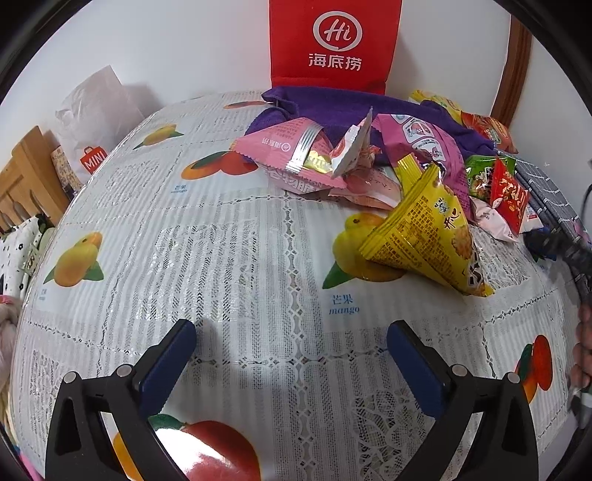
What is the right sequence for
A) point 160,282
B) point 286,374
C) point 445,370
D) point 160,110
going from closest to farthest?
point 445,370, point 286,374, point 160,282, point 160,110

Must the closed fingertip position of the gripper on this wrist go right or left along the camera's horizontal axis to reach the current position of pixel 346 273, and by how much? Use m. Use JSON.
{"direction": "right", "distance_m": 0.033}

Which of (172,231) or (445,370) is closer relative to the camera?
(445,370)

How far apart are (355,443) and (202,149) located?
0.976ft

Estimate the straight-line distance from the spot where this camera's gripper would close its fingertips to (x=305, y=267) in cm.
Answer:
3.0

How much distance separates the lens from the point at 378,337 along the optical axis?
0.107 metres

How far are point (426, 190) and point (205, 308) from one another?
5.32 inches

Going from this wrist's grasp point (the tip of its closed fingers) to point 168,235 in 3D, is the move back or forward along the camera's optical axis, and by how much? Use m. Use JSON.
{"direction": "forward", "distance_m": 0.022}

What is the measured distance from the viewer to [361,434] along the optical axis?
0.261 feet

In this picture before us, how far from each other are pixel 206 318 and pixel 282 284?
0.046 m

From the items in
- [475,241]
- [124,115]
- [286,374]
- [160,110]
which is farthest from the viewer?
[160,110]

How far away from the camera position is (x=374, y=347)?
105 mm

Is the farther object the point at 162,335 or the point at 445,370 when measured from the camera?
the point at 162,335

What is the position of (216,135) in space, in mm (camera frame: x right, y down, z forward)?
(-98, -158, 253)

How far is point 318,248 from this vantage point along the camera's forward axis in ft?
0.473

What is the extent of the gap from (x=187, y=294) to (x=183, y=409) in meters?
0.067

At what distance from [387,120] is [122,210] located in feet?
0.848

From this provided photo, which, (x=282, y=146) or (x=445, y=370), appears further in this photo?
(x=282, y=146)

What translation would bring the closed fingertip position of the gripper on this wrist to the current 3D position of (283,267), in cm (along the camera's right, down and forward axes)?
(-0.5, -2.9, 0.5)

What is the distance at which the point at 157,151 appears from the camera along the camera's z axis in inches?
9.45

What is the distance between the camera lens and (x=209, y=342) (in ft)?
0.350

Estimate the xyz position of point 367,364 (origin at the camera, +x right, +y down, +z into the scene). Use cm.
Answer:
(3.8, 5.3, 10.0)

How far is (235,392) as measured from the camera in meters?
0.093

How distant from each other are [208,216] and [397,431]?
18.5 centimetres

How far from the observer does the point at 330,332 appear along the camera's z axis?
0.110 m

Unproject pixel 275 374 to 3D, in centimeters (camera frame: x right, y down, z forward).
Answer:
(-0.8, 5.6, 9.8)

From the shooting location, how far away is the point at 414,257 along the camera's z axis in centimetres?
11.7
